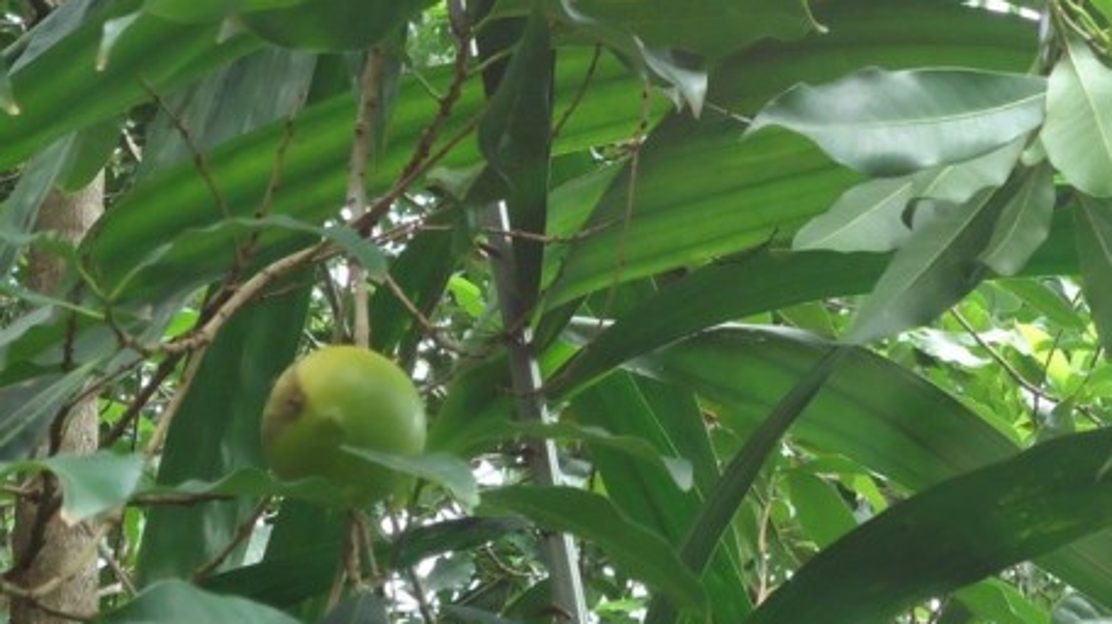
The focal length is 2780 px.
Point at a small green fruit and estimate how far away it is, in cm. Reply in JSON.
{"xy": [342, 420], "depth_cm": 109.6}
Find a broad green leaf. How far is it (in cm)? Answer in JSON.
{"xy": [1037, 517], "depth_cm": 117.6}
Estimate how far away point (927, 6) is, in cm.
129.8
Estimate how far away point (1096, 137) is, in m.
0.973
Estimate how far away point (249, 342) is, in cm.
135.3
